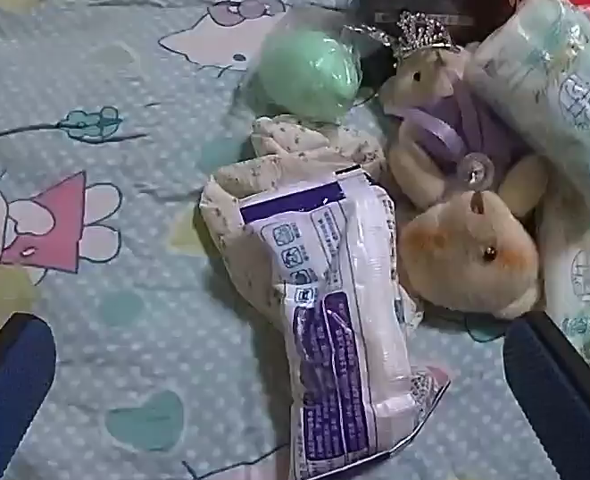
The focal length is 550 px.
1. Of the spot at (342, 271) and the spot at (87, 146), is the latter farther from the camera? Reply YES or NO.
YES.
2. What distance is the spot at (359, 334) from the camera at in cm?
17.1
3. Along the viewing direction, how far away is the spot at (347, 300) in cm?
17.3
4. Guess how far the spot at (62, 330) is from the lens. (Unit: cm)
19.5
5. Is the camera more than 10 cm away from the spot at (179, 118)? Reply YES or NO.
YES.
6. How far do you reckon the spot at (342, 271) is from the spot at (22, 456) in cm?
13.6
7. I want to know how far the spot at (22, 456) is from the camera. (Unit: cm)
17.5
